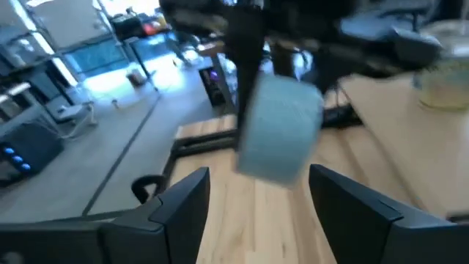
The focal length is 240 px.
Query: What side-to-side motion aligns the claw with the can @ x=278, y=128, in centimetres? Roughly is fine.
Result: Right 1 cm
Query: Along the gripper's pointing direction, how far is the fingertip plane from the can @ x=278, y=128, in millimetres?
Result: 13 mm
